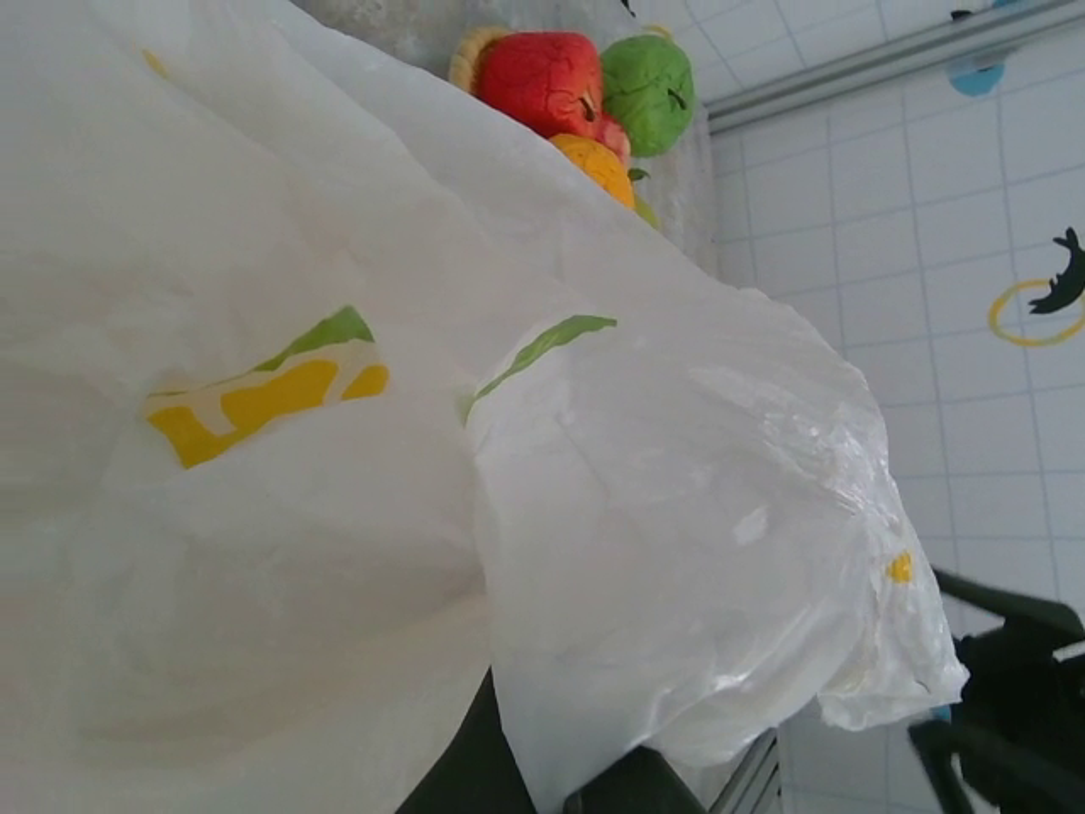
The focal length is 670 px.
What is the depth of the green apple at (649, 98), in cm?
39.0
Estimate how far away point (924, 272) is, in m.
0.701
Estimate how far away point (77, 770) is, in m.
0.176
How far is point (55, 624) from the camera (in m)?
0.174
